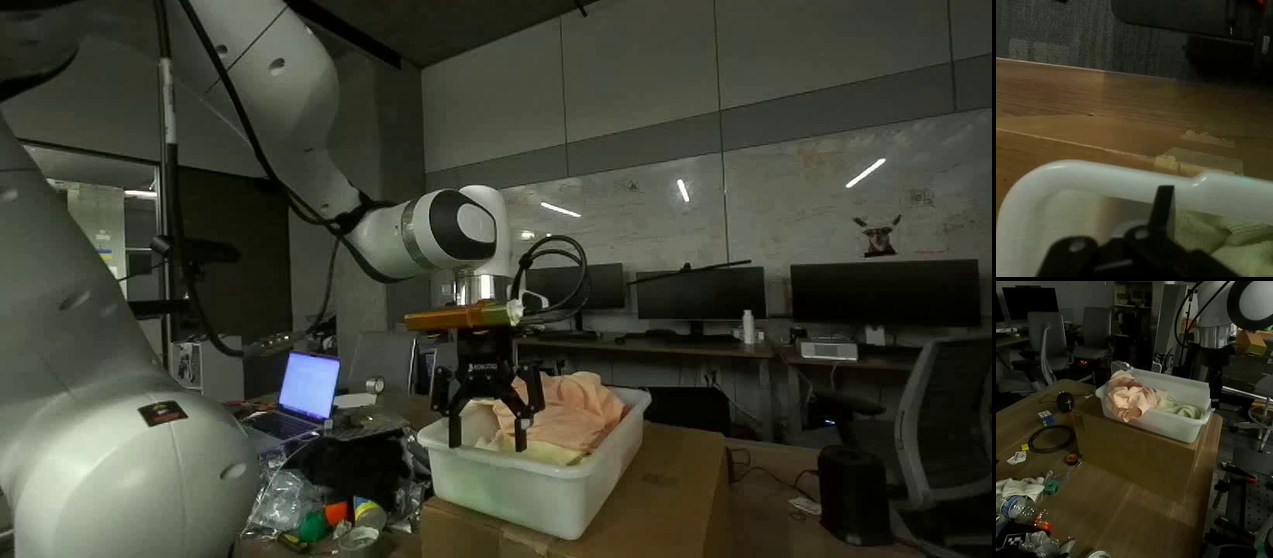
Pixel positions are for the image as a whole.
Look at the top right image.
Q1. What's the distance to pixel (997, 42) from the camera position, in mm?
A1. 1403 mm

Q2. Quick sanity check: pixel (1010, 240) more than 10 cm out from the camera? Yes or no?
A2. yes

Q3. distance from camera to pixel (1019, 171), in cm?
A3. 28.7 cm

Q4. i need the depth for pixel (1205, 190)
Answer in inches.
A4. 6.7 in

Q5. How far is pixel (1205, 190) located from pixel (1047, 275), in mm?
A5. 90 mm

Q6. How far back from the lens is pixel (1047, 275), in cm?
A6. 10.0 cm

